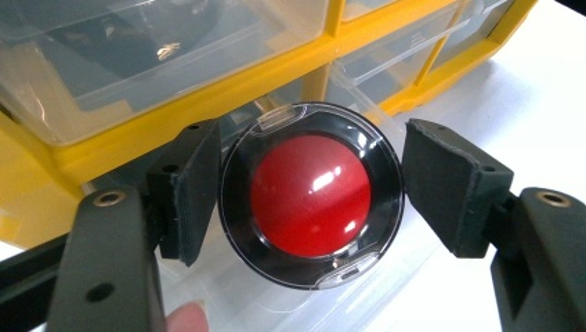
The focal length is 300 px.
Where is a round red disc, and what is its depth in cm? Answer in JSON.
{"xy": [310, 190], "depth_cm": 8.8}
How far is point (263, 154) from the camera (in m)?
0.089
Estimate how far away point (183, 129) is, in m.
0.105
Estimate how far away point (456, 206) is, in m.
0.078
